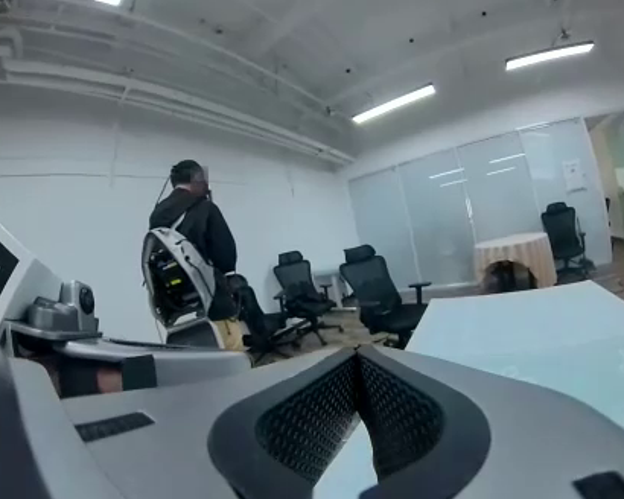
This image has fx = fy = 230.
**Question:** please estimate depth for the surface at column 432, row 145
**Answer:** 3.26 m.

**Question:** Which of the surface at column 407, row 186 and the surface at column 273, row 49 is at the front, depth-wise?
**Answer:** The surface at column 273, row 49 is nearer the lens.

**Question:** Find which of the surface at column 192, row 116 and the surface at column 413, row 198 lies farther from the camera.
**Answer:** That would be the surface at column 413, row 198.

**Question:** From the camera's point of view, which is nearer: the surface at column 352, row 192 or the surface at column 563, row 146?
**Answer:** The surface at column 563, row 146 sits closer.

